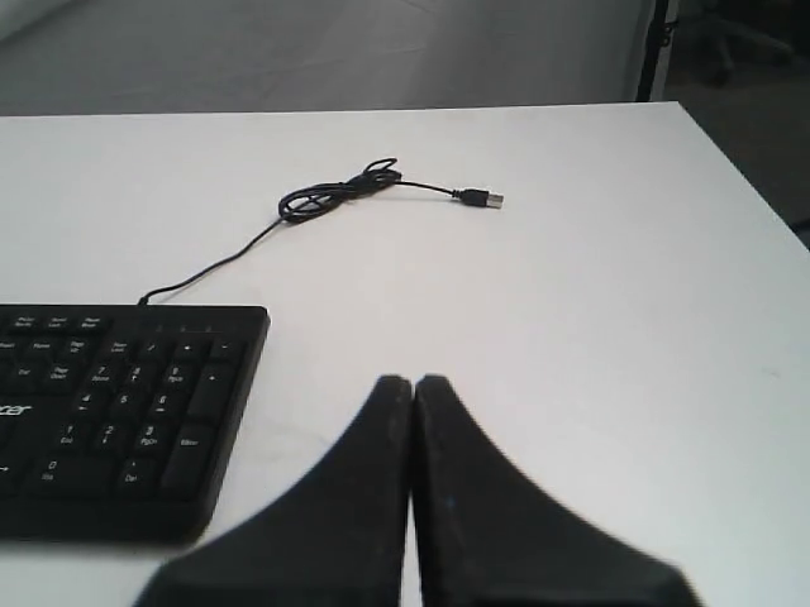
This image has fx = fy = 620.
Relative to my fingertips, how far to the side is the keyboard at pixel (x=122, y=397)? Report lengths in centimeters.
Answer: 14.1 to the left
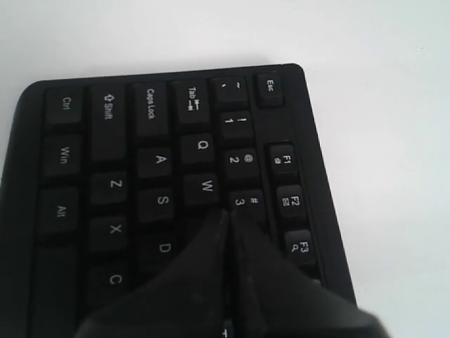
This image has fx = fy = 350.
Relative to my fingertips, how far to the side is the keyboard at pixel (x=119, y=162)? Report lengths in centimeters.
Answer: 4.6 to the left
